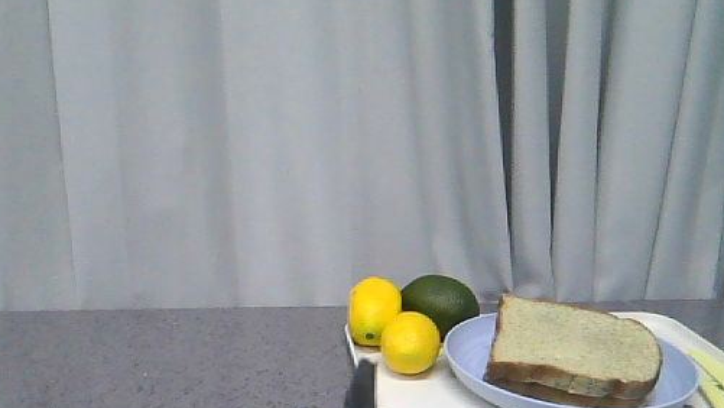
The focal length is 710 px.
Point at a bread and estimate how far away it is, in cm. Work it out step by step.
Location: (559, 353)
Opposite edges: (495, 338), (657, 373)
Span in pixels = sqrt((657 - 495)^2 + (373 - 338)^2) = 166 px
Actual span ≈ 13.7 cm
Depth = focal length * actual span / span in pixels = 710 * 13.7 / 166 = 58.6 cm
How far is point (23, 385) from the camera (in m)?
0.66
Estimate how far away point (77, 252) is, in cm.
81.3
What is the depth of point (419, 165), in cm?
83.8
